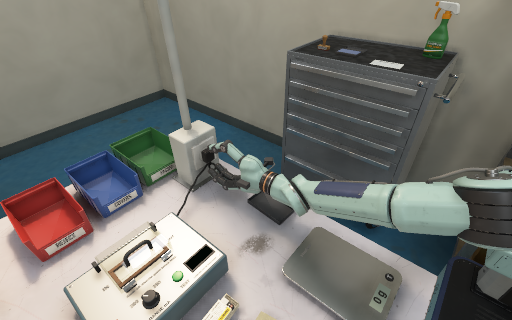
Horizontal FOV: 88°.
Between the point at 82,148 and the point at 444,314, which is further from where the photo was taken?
the point at 82,148

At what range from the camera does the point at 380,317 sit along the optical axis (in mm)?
513

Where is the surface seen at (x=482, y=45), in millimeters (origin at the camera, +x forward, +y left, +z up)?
(1217, -1040, 526)

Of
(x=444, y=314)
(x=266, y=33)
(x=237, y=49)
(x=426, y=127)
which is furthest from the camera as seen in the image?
(x=237, y=49)

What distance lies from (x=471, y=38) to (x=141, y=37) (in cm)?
283.1

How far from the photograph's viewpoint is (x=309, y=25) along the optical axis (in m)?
1.698

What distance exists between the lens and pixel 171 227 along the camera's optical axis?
63.2cm

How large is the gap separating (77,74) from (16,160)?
920 mm

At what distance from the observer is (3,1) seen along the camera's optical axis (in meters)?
1.964

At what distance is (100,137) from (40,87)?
0.617m

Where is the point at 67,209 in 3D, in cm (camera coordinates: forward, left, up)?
(77.3, 55.0, -14.4)

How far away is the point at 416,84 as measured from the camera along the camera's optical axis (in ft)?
3.406

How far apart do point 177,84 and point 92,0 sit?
2414mm

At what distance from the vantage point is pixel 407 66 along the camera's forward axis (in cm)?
114.5

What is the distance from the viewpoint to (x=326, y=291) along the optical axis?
55.5 centimetres

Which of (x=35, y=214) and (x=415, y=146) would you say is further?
(x=415, y=146)

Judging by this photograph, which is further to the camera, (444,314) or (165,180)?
(444,314)

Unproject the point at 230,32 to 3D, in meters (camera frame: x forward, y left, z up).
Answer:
(2.148, 0.207, 1.033)

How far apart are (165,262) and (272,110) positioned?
1.840 m

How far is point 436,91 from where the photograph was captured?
1106mm

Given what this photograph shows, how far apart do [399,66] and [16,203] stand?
4.712ft

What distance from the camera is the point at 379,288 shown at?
0.558m

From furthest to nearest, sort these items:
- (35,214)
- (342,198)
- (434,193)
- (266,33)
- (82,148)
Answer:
(82,148), (266,33), (35,214), (342,198), (434,193)
